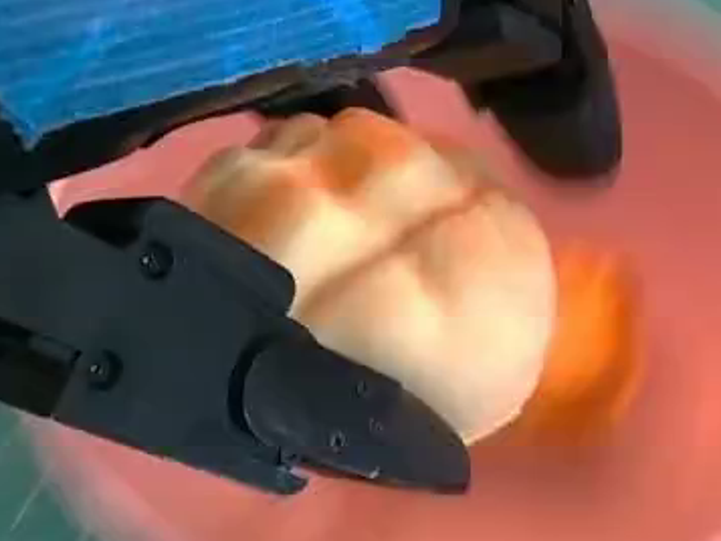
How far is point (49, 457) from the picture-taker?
26.8 cm

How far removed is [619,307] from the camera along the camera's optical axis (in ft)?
0.684

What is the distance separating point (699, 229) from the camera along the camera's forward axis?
224 mm

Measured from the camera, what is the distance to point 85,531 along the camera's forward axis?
25.1 cm

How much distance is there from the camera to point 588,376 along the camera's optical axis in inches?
8.00

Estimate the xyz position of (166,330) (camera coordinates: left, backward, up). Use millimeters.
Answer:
(20, -87, -6)

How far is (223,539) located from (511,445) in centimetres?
9.6

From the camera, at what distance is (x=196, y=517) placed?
161 mm

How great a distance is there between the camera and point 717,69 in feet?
0.709

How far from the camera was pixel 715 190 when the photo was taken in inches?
8.64

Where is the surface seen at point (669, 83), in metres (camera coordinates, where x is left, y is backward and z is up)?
(-0.091, -0.223, 0.055)

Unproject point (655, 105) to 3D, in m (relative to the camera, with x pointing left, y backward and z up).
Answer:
(-0.089, -0.229, 0.050)

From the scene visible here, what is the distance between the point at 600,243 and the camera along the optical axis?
0.809ft
